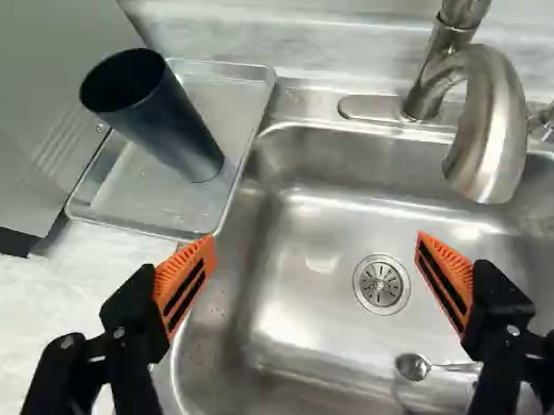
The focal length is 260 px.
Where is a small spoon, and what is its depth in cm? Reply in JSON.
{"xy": [412, 367], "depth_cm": 44.7}
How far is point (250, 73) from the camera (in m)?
0.46
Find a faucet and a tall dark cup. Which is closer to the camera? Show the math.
Faucet: at (490, 123), depth ~ 17.0 cm
Tall dark cup: at (176, 123), depth ~ 27.7 cm
Comparison: 17.0 < 27.7
Closer: faucet
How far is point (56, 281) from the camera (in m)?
0.33
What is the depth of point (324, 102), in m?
0.45
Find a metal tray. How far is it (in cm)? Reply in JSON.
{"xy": [139, 195], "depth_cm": 37.9}
